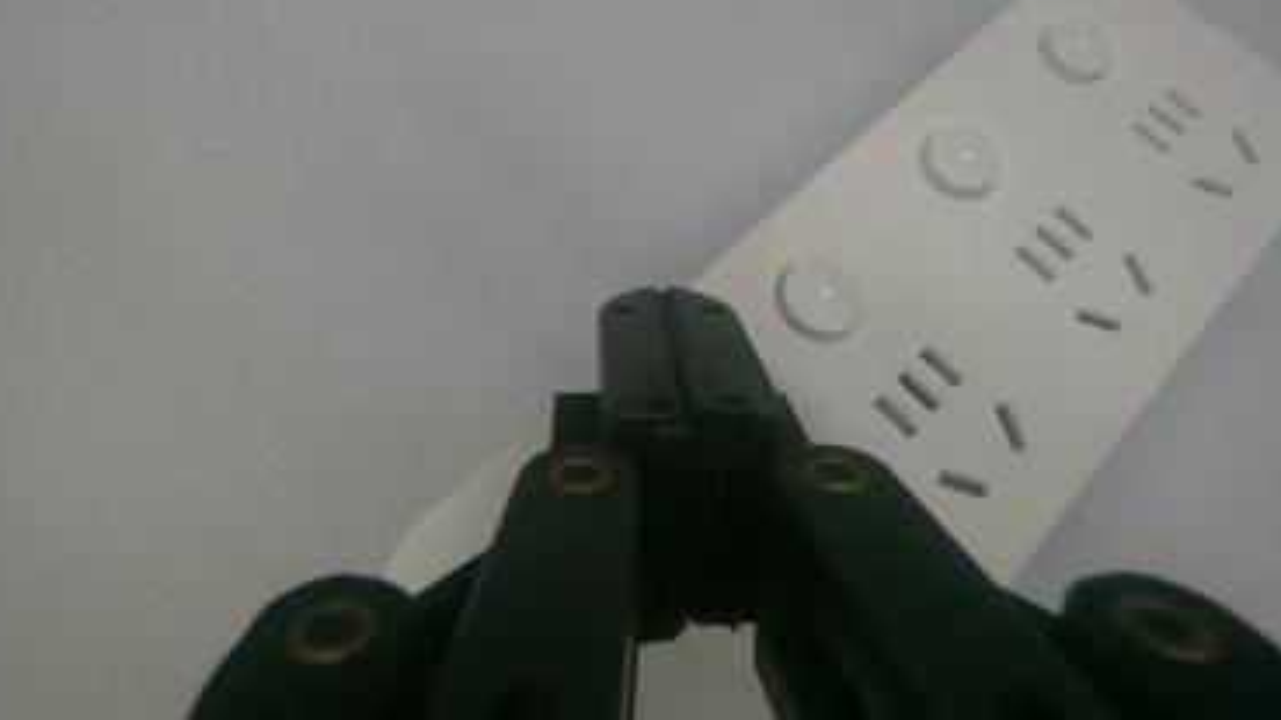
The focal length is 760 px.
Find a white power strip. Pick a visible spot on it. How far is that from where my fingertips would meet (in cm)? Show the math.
Where the fingertips would meet: pixel (636, 346), depth ≈ 11.2 cm
White power strip: pixel (979, 286), depth ≈ 14.1 cm
Forward = object depth - fingertip depth = 14.1 - 11.2 = 2.9 cm
Right of the fingertips ≈ 6.6 cm
Down from the fingertips ≈ -0.9 cm
Distance = √(forward² + right² + down²) = √(2.9² + 6.6² + (-0.9)²) = 7.3 cm
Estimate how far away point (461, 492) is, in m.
0.118
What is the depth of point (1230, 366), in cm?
17.1
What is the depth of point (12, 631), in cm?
12.9
